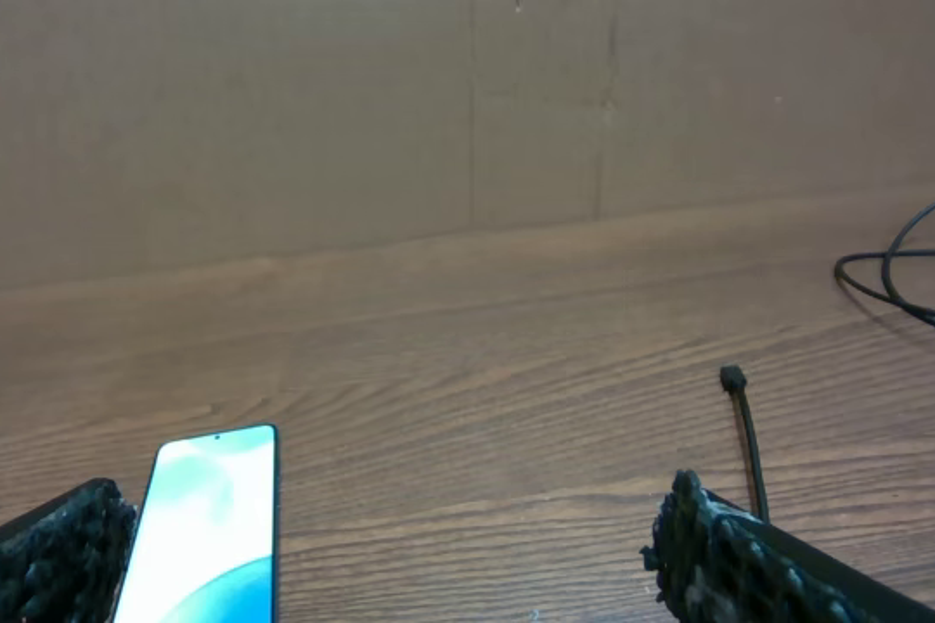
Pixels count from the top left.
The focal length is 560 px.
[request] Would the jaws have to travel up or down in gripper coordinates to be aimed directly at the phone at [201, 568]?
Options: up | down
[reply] down
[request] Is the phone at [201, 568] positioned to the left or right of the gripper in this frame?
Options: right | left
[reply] left
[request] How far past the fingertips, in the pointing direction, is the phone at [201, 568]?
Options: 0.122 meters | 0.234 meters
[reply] 0.122 meters
